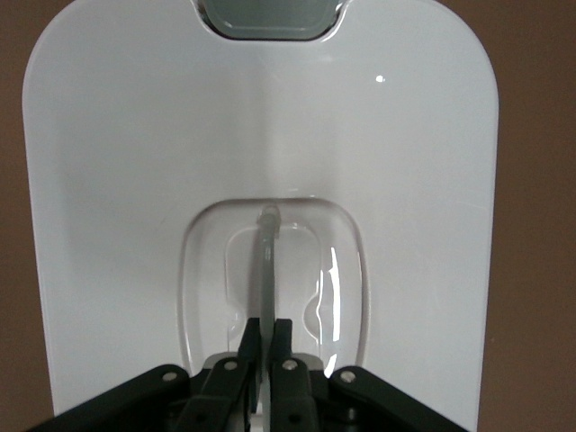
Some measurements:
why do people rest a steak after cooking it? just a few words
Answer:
so it keeps its juices
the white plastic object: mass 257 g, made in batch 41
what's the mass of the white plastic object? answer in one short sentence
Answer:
the white plastic object has a mass of 257 g.
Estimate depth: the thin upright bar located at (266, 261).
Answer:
about 6.7 inches
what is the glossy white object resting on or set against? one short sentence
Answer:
the glossy white object is on a plain brown surface.
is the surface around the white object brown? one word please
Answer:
yes
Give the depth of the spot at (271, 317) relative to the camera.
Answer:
about 6.1 inches
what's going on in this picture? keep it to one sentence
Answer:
a black gripper is reaching toward a thin grey bar over a recessed panel on a glossy white plastic lid-like object, which sits against a brown background.
